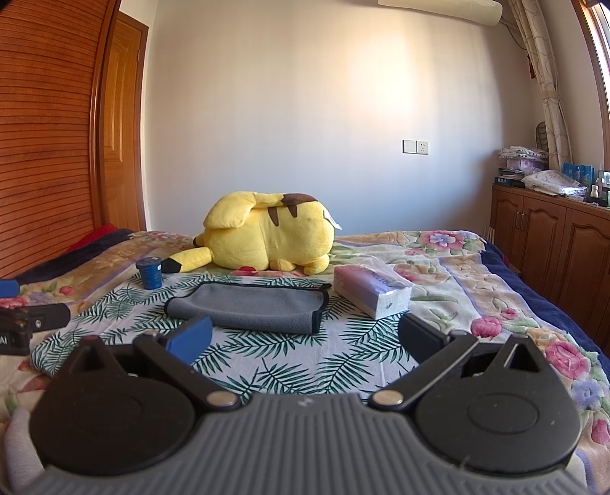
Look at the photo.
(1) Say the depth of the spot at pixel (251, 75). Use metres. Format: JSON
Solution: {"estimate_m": 1.55}
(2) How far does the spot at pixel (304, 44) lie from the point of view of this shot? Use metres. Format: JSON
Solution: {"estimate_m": 1.45}
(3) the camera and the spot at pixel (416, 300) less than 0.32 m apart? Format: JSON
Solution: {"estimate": false}
